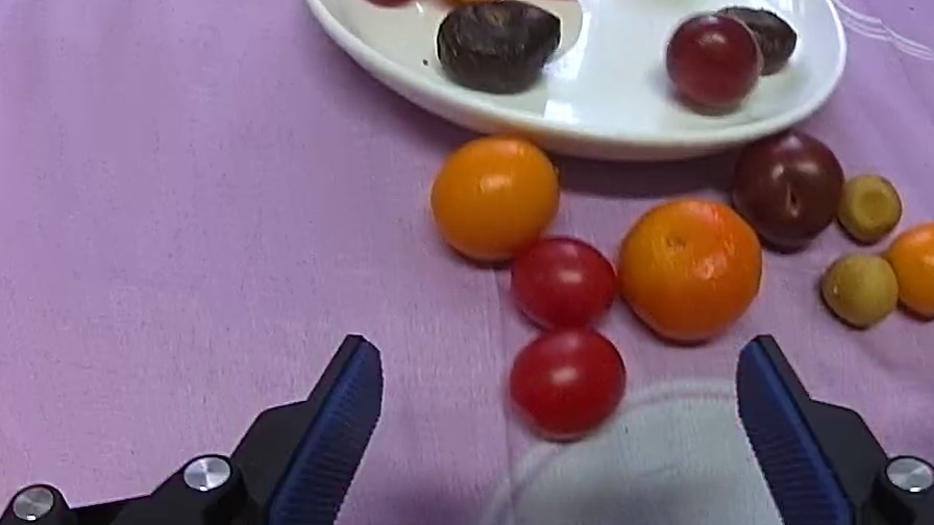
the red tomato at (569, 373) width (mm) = 29
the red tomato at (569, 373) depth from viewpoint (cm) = 15.8
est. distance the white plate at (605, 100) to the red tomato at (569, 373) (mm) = 130
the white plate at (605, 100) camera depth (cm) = 25.8
